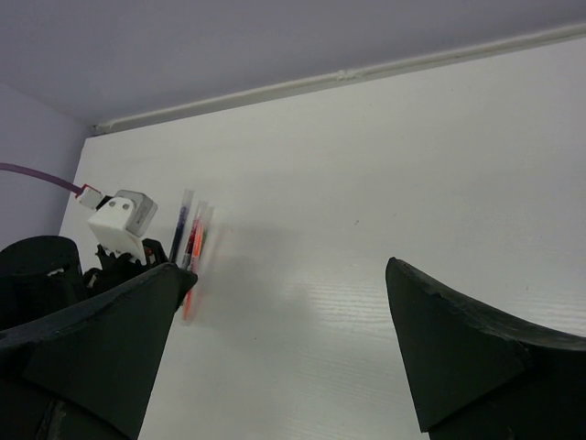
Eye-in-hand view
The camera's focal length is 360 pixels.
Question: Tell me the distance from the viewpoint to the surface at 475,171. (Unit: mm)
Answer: Roughly 379 mm.

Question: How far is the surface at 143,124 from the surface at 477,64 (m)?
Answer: Roughly 0.589 m.

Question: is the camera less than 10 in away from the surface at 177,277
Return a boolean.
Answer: True

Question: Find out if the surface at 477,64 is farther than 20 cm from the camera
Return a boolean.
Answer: True

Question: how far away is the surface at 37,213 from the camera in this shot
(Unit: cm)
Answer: Roughly 72.4 cm.

